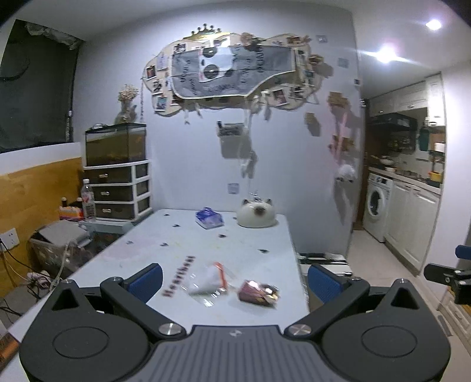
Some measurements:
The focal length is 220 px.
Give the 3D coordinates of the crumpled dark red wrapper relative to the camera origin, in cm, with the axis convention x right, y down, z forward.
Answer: (5.8, 18.5, 50.1)
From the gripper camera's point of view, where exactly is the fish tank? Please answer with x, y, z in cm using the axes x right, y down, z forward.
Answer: (-58.2, -34.4, 92.7)
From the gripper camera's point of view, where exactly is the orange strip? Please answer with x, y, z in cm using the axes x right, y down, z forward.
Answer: (-3.4, 16.0, 53.9)
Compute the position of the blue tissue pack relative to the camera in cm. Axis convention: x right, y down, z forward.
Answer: (-11.0, 1.3, 93.9)
